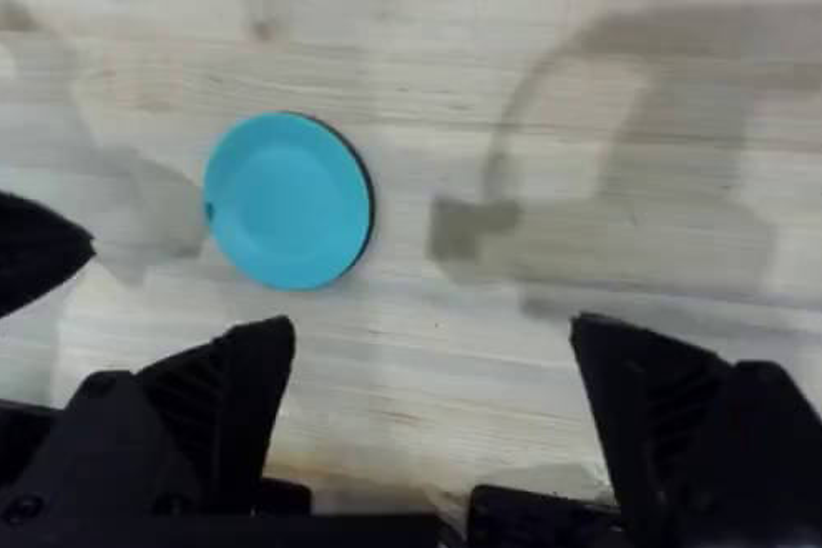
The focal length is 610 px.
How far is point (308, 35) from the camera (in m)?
0.365
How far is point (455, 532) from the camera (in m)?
0.444
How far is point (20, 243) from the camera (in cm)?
29.1
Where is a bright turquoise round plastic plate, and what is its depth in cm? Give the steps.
Location: (286, 183)
Opposite edges: (288, 113), (288, 288)
Apparent size = 288 - 113 = 175 px
Physical size ≈ 11.3 cm
Distance from the camera = focal length · physical size / apparent size = 610 · 11.3 / 175 = 39.4 cm
